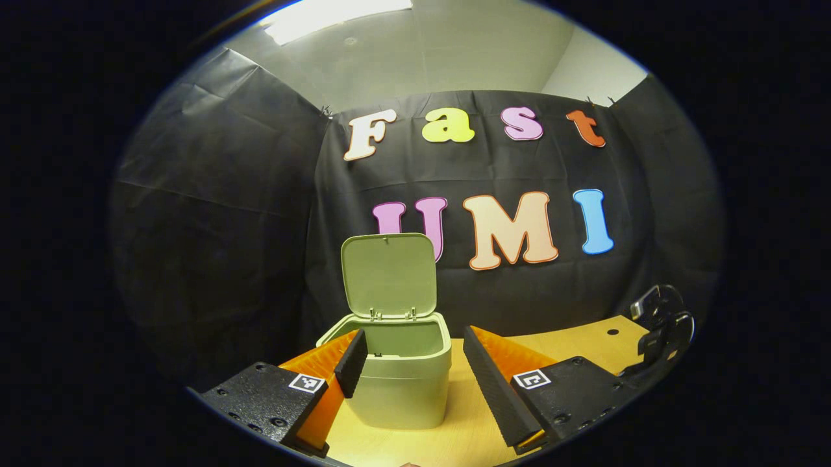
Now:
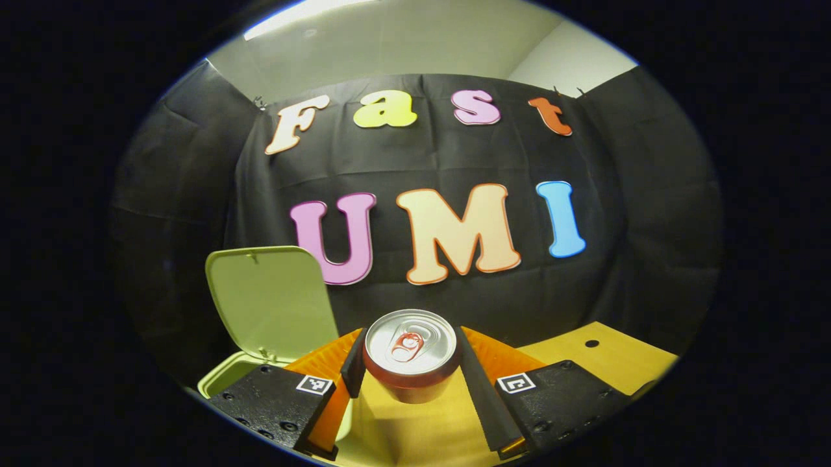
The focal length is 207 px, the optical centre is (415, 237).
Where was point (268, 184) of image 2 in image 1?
[349, 186]
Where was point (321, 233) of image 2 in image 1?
[400, 227]
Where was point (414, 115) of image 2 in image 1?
[472, 132]
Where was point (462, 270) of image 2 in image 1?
[512, 260]
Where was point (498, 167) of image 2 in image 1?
[542, 177]
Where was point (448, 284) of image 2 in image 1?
[501, 271]
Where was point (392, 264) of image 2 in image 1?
[457, 253]
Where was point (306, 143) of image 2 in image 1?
[382, 153]
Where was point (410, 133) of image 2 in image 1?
[470, 147]
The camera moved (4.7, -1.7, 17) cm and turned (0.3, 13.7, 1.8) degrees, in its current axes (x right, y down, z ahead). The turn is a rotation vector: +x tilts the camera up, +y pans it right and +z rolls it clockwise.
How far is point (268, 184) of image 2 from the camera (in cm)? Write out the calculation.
In image 1: (349, 186)
Lens distortion: too large to triangulate
Depth by eye ≈ 60.7 cm
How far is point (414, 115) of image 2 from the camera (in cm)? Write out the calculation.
In image 1: (472, 132)
Lens distortion: too large to triangulate
Depth by eye ≈ 61.4 cm
